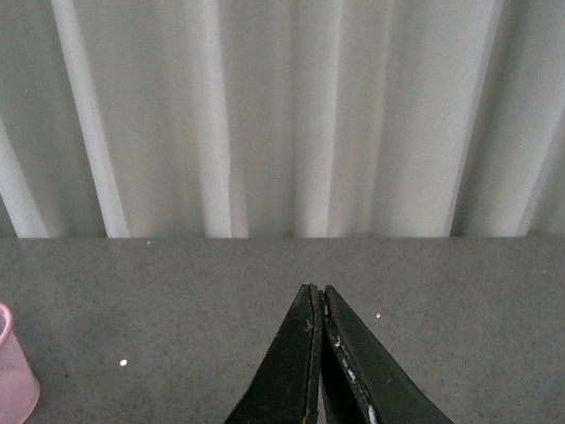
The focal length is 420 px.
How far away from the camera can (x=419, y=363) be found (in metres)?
0.44

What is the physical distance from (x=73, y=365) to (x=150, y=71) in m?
0.36

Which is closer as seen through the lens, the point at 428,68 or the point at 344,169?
the point at 428,68

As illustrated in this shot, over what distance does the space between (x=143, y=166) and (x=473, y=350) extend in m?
0.48

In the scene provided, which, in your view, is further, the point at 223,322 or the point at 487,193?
the point at 487,193

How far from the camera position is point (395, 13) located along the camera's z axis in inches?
19.48

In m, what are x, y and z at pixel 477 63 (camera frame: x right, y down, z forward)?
(0.230, -0.176, 0.494)

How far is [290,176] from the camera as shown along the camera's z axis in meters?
0.62

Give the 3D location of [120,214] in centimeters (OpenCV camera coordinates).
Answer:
(-23.8, 0.3, 60.8)

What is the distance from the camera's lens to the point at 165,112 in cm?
57.1

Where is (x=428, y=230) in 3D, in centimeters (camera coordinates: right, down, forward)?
(22.1, 2.8, 63.9)

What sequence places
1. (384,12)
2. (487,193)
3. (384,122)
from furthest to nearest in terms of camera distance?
(487,193)
(384,122)
(384,12)

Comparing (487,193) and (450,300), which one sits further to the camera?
(487,193)

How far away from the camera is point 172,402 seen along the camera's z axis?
0.40 meters

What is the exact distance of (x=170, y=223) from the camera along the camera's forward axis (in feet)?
2.20

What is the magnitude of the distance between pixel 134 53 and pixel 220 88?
120 millimetres

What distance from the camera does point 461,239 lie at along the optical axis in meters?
0.64

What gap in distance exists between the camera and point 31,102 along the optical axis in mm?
544

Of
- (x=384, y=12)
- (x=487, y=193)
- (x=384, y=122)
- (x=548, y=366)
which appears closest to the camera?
(x=548, y=366)

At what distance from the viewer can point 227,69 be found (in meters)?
0.50

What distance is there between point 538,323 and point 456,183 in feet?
0.66

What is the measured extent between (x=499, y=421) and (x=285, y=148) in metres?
0.40

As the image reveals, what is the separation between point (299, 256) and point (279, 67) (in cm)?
25.8
